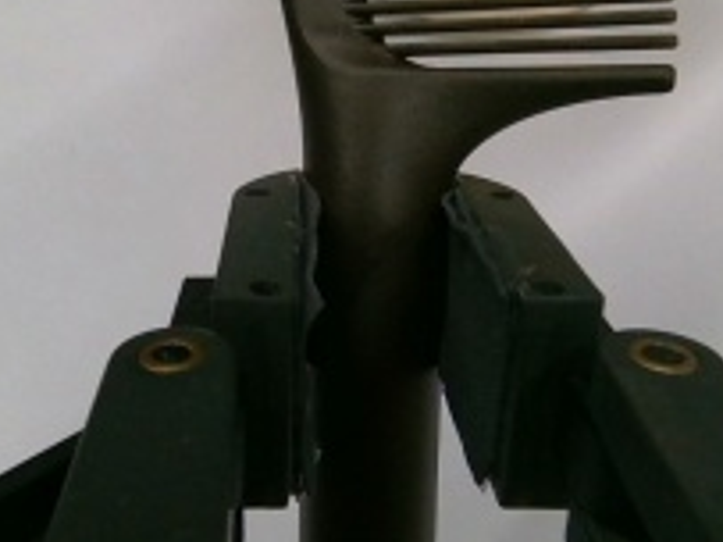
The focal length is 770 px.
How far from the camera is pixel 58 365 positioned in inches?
7.80

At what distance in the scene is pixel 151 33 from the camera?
25.3cm

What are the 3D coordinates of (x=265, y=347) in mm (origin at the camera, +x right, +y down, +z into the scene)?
(-10, 8, 77)

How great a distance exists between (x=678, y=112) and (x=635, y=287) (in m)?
0.058

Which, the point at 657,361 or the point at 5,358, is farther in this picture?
the point at 5,358

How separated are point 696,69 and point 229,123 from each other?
137 mm

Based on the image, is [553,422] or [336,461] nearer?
[553,422]

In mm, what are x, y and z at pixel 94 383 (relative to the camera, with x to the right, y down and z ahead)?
(-68, 29, 195)

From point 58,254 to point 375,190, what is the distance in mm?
147

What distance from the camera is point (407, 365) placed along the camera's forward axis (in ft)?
0.329

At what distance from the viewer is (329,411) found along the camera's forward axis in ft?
0.332

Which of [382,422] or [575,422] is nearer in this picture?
[575,422]

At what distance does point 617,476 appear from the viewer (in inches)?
2.82

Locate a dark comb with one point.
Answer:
(404, 80)

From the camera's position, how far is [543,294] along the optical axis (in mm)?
79

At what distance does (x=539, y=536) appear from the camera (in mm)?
169

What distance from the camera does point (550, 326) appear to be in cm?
7.7

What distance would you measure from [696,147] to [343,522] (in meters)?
0.159
